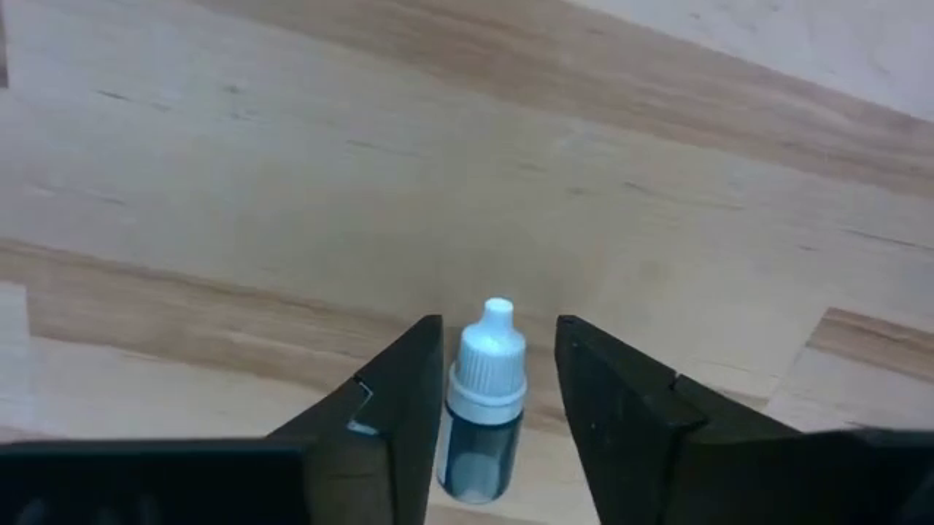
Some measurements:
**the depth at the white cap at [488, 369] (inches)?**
Looks like 4.0 inches.

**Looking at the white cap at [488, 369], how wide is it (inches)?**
0.6 inches

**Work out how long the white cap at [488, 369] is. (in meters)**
close to 0.027 meters

